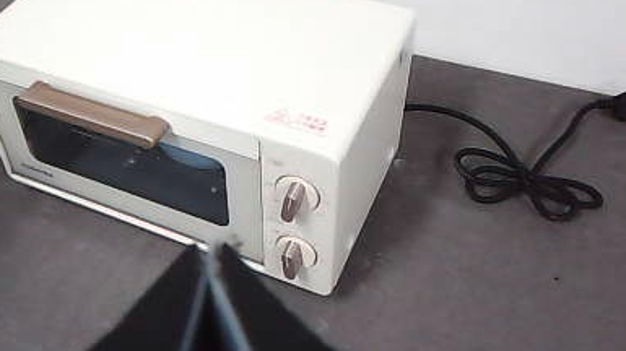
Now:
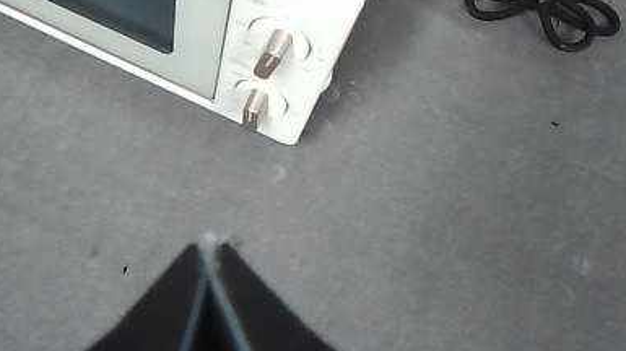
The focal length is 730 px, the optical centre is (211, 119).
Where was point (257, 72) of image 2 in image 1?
[284, 216]
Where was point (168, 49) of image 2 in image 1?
[225, 221]
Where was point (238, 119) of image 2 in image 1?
[282, 273]
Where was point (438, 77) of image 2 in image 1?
[451, 247]
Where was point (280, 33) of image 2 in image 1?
[295, 184]
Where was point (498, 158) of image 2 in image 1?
[510, 307]
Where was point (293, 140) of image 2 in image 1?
[328, 290]
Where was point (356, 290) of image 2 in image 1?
out of view
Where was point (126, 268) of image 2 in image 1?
out of view
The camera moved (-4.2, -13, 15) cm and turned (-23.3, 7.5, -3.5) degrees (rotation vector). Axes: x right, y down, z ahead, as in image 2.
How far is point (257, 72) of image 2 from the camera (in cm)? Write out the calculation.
In image 1: (284, 216)
Lens distortion: small
Corrected for the turn = (284, 216) rotated by (23.3, -7.5, 3.5) degrees = (191, -85)
Parallax in y = -85 − 72 = -157 px
Pixels from centre = -85 − 119 = -204 px
Depth = (focal length × move down − pixels from centre × move ahead) ÷ parallax = (730 × (-13) − (-204) × 15) ÷ (-157) = (-9490 − (-3060)) ÷ (-157) = -6430 ÷ (-157) = 41.0 cm
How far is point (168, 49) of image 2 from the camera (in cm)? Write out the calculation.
In image 1: (225, 221)
Lens distortion: small
Corrected for the turn = (225, 221) rotated by (23.3, -7.5, 3.5) degrees = (130, -84)
Parallax in y = -84 − 49 = -133 px
Pixels from centre = -84 − 119 = -203 px
Depth = (focal length × move down − pixels from centre × move ahead) ÷ parallax = (730 × (-13) − (-203) × 15) ÷ (-133) = (-9490 − (-3045)) ÷ (-133) = -6445 ÷ (-133) = 48.5 cm
